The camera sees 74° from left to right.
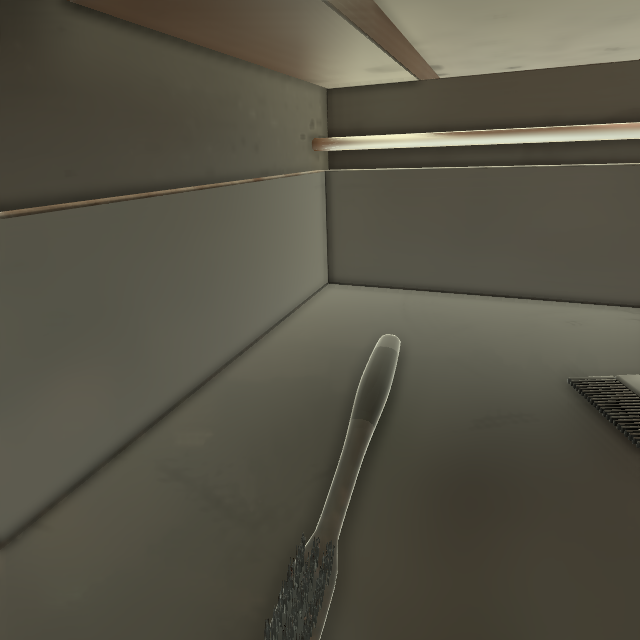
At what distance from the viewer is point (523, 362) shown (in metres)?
0.238

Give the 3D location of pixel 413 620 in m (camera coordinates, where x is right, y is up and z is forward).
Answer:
(0.024, -0.078, 0.110)

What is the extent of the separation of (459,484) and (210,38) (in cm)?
22.3

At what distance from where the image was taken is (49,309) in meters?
0.143

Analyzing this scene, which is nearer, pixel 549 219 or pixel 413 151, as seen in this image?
pixel 549 219

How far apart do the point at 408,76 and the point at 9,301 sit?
311 mm

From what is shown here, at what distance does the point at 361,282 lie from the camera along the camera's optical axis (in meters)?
0.384

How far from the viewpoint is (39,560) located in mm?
130

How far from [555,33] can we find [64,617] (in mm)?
398

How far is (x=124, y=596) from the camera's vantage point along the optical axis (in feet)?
0.389

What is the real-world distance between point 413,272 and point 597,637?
0.285 meters

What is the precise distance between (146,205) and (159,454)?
10.4 cm

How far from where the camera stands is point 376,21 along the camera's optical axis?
21.8cm

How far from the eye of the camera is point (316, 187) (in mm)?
347

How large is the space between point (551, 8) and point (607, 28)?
80mm

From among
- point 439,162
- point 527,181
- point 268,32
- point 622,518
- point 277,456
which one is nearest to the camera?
point 622,518

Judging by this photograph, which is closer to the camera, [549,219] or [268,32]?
[268,32]

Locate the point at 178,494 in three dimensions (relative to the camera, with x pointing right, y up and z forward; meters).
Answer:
(-0.051, -0.063, 0.154)

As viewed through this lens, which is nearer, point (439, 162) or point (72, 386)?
point (72, 386)

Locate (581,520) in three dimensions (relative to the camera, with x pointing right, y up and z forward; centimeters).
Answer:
(8.5, -6.5, 13.7)

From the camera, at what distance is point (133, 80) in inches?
7.08

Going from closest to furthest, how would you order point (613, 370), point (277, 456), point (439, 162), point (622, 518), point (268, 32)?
point (622, 518)
point (277, 456)
point (268, 32)
point (613, 370)
point (439, 162)

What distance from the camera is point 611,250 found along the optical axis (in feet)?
1.001
